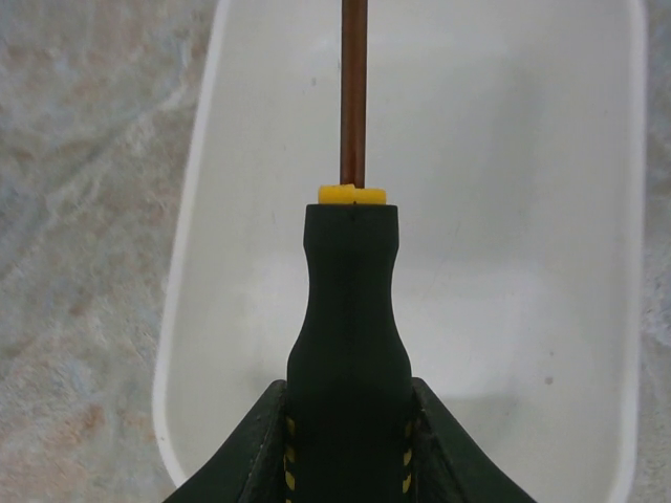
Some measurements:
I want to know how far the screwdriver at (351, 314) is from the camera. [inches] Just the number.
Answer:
2.9
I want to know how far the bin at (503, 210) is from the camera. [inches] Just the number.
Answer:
8.1
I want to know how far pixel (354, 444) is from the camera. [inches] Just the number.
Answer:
2.8
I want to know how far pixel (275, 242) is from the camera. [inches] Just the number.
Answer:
8.5
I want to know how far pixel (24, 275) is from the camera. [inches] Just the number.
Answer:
9.1
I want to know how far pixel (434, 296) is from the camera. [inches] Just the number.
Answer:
8.0
